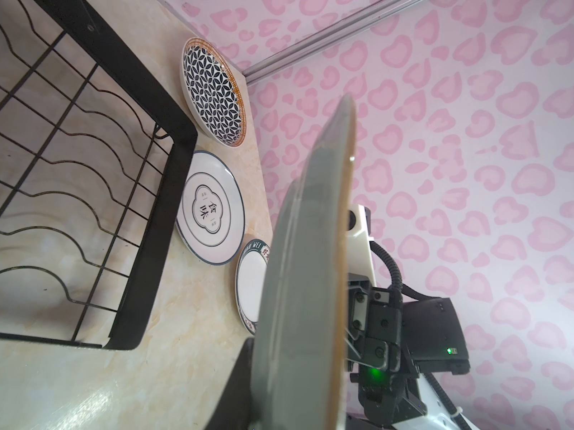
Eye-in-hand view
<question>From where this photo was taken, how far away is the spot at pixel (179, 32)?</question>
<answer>Around 453 mm</answer>
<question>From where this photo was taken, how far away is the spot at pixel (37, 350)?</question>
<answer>Around 203 mm</answer>
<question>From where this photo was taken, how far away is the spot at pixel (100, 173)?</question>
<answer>Around 269 mm</answer>
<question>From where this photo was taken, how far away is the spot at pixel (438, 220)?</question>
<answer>Around 624 mm</answer>
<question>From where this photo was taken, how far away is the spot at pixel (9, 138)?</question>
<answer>Around 200 mm</answer>
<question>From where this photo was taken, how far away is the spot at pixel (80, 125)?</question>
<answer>Around 256 mm</answer>
